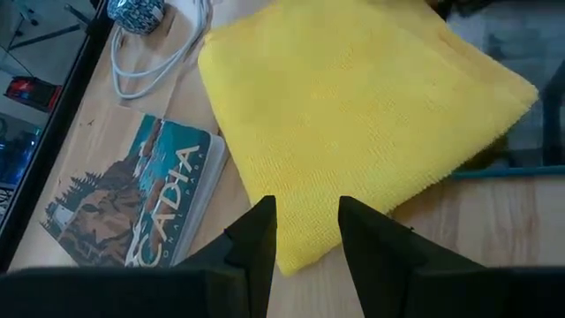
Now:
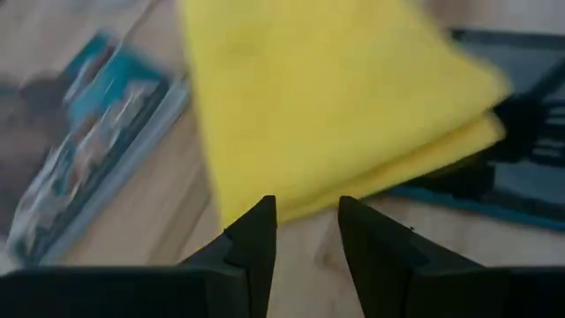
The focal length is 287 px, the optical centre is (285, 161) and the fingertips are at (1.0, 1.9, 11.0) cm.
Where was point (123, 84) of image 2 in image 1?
[173, 152]
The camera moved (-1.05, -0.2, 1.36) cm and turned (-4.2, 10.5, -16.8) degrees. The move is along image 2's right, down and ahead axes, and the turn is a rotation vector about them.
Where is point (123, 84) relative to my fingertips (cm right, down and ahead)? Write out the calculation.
In image 1: (173, 152)
Lens distortion: small
Without the rotation = (173, 152) rotated by (4.2, -10.5, 16.8) degrees = (118, 86)
Parallax in x = 118 - 123 = -5 px, too small to triangulate
Depth by eye ≈ 20.3 cm
Right of the camera ≈ -11.6 cm
Down from the camera ≈ -5.5 cm
Offset = (right, down, depth) - fingertips = (-11.6, -5.5, 20.3) - (1.0, 1.9, 11.0) = (-12.6, -7.4, 9.3) cm
Is that point where the fingertips would close? no
